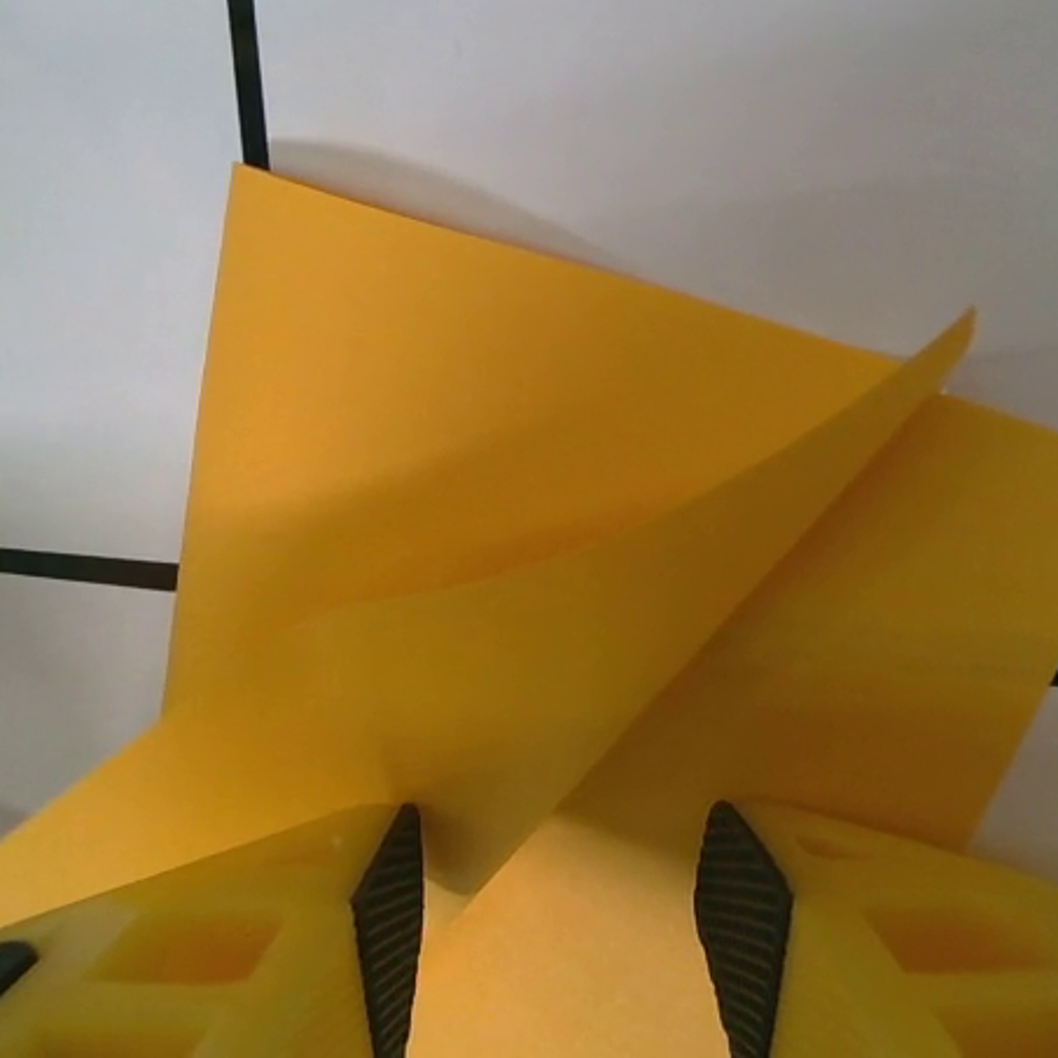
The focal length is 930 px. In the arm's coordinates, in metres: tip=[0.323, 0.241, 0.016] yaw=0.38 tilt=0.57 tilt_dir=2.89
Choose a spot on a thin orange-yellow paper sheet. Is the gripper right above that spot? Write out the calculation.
Thin orange-yellow paper sheet: at (507, 479)
Spot straight below the gripper: (593, 826)
Gap right in the image ≈ -0.008 m
Gap up in the image ≈ 0.037 m
Image right, in the arm's axes = (cos(yaw), sin(yaw)) = (cos(0.38), sin(0.38)) = (0.929, 0.371)
Image up, in the arm's axes = (-sin(yaw), cos(yaw)) = (-0.371, 0.929)
Move = gap right × image right + gap up × image up = -0.008 × (0.929, 0.371) + 0.037 × (-0.371, 0.929) = (-0.021, 0.031) m
Goal = tip + move = (0.323, 0.241) + (-0.021, 0.031) = (0.302, 0.272) m
Length of the move = √((-0.021)² + 0.031²) = 0.037 m
Lined up (within 0.02 m)? 0.037 ≥ 0.02, so no
